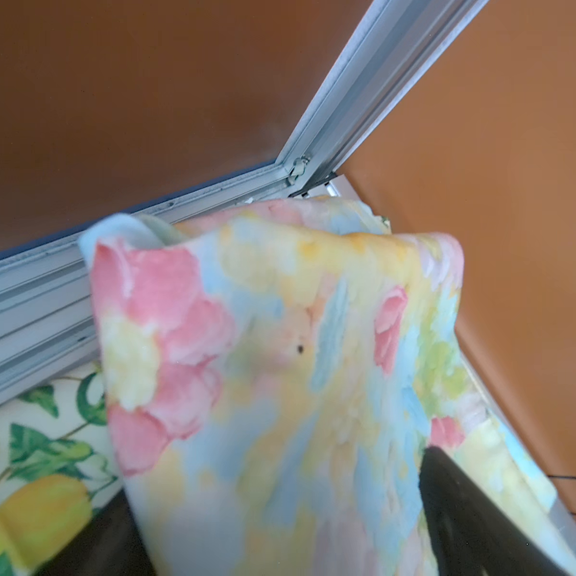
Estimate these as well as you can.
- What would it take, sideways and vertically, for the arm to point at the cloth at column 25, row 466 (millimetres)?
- 83 mm to the left and 1 mm down.
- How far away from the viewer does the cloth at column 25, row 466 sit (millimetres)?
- Around 96 mm.
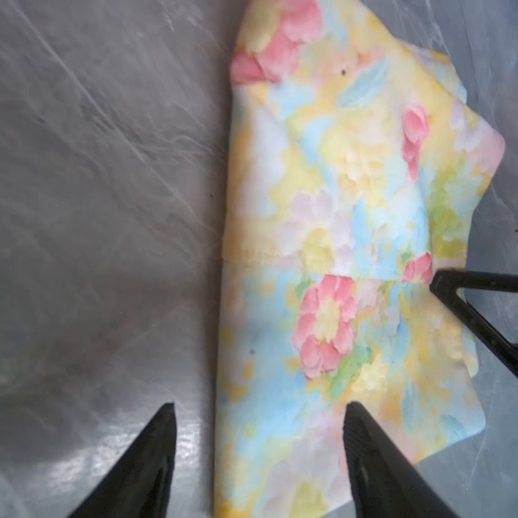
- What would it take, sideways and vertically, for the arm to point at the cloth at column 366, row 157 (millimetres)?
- 49 mm to the right and 64 mm up.
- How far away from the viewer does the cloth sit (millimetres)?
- Around 140 mm.
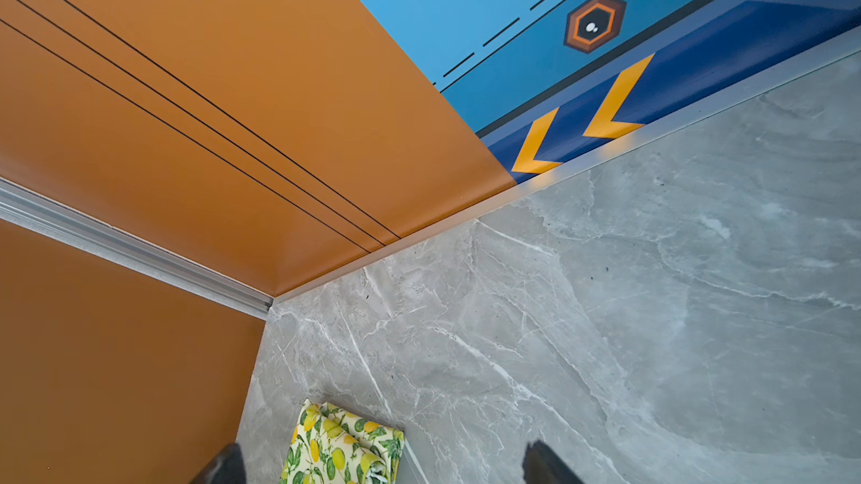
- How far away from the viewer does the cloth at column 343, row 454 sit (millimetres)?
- Around 422 mm.
